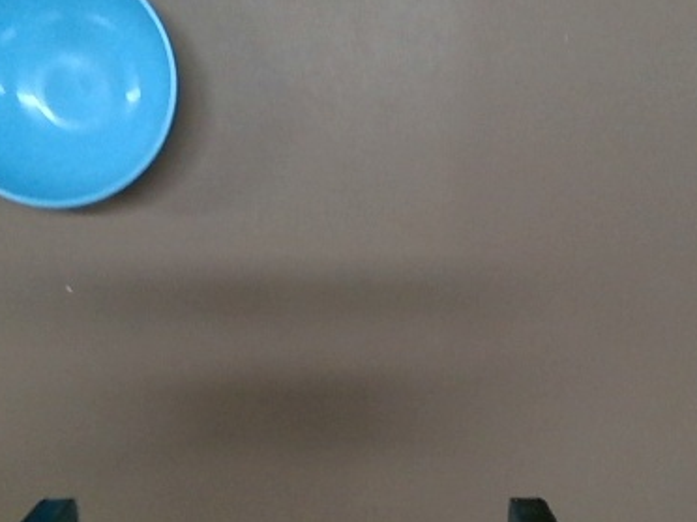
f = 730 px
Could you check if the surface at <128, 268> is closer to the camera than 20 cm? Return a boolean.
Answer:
False
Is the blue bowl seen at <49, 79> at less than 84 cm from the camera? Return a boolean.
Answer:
True
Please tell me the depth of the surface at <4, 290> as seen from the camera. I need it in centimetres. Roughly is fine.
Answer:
45 cm.
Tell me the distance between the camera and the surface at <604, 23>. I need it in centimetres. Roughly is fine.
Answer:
44 cm.
